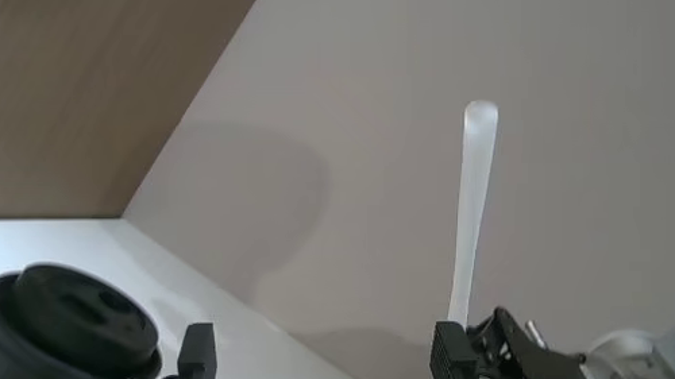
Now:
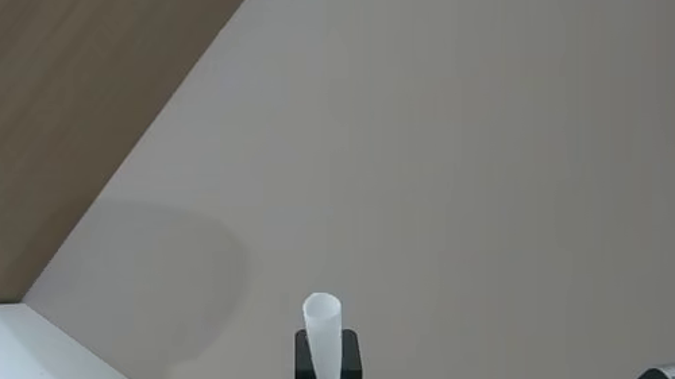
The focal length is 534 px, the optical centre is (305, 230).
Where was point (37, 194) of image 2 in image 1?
[130, 114]
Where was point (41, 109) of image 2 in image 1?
[130, 28]
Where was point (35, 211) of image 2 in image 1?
[129, 130]
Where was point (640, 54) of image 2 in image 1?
out of view
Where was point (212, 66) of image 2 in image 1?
out of view
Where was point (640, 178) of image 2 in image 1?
out of view
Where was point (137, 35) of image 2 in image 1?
out of view
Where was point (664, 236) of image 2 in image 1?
out of view
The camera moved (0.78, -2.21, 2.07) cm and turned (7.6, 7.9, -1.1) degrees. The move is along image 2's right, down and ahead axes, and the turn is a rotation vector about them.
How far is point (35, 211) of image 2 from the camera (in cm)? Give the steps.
Same point in image 1: (129, 130)
Lens distortion: small
Corrected for the turn = (129, 130) rotated by (-7.6, -7.9, 1.1) degrees = (48, 194)
Shift in y = 194 - 211 = -17 px
Pixels from centre = 194 - 230 = -36 px
Depth = (focal length * move down - pixels from centre * move ahead) / shift = (534 * (-2.21) - (-36) * 2.07) / (-17) = (-1180.14 - (-74.52)) / (-17) = -1105.62 / (-17) = 65.0 cm
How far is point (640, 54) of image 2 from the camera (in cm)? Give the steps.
Same point in image 1: out of view, so can't triangulate
Estimated depth: about 73.1 cm
